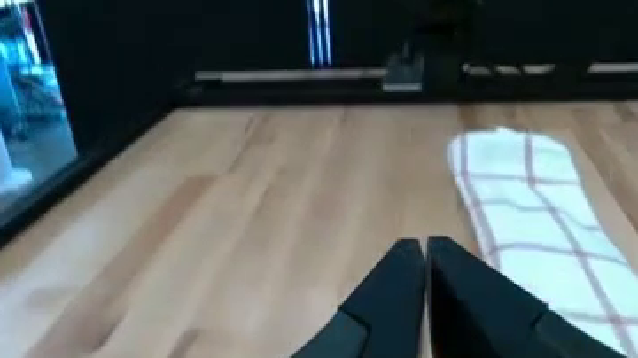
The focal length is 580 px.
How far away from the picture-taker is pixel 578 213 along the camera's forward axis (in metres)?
0.446

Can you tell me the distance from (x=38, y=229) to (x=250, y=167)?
0.198 meters

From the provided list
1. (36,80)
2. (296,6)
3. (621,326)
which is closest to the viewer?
(621,326)

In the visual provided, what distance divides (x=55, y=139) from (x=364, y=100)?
8.040 feet

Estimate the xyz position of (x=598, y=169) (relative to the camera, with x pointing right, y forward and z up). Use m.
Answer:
(0.266, 0.522, 0.009)

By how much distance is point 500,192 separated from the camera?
19.21 inches

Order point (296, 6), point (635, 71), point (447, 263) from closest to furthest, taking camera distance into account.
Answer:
point (447, 263), point (635, 71), point (296, 6)

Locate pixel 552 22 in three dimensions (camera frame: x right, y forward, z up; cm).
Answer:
(47.0, 110.8, 31.6)

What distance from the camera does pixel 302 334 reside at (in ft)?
1.169

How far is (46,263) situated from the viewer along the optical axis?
464mm

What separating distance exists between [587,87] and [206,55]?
0.810 meters

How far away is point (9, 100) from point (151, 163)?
2.629 meters

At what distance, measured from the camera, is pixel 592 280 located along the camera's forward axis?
0.365m

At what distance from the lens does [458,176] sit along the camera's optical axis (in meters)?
0.526

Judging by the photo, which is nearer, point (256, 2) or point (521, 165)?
point (521, 165)

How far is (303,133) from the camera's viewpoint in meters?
0.676

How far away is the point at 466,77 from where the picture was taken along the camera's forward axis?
745 millimetres

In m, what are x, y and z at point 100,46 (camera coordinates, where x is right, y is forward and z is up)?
(-0.470, 1.287, 0.287)

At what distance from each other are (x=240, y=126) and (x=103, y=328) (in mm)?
371

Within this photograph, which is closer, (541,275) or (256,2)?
(541,275)

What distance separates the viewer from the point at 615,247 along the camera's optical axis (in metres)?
0.402
